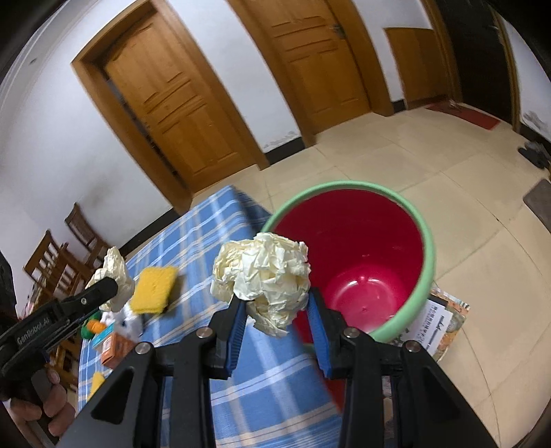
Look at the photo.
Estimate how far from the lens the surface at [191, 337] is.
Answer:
3 in.
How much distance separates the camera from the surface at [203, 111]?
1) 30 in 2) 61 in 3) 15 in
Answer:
2)
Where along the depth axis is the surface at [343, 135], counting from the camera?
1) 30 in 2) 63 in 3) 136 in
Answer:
2)
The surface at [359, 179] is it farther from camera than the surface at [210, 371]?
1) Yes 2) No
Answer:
1)
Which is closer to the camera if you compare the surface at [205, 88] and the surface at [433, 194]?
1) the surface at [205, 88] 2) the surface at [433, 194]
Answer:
2)
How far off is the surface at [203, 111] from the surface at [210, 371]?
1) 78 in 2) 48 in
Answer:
1)
